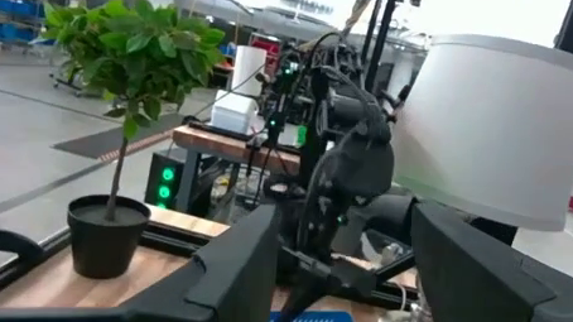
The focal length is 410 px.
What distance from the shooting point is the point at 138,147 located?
14.501 ft

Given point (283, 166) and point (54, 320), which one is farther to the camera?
point (283, 166)

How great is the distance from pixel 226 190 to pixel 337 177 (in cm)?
268.2

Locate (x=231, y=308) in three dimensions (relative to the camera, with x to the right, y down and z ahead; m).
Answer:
(-0.008, 0.022, 0.062)

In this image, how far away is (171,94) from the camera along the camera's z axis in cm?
61.6

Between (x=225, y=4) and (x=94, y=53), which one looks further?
(x=225, y=4)

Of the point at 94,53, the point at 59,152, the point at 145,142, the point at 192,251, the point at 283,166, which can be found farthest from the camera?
the point at 145,142

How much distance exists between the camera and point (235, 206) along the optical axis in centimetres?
287.6

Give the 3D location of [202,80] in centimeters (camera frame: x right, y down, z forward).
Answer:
(-12.3, -11.9, 61.1)

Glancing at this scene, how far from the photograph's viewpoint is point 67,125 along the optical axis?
15.301 ft

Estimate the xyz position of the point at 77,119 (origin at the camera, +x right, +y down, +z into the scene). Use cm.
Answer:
(-247.4, -49.7, 499.5)

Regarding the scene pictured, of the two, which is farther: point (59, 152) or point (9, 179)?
point (59, 152)

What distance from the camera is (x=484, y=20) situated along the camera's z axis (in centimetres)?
471.9

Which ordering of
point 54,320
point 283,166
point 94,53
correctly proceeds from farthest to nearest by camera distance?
point 283,166, point 94,53, point 54,320

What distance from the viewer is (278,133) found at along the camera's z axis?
191.2 cm

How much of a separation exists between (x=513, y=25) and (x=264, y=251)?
537.2 cm

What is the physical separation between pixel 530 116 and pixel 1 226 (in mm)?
2766

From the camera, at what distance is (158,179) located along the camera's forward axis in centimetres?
277.3

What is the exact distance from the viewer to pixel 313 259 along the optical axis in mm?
496

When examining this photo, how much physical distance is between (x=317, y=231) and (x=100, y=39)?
38.0cm

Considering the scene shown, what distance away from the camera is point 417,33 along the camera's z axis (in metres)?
5.11

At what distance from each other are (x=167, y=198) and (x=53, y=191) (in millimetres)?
945

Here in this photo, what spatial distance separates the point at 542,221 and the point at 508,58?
0.20m
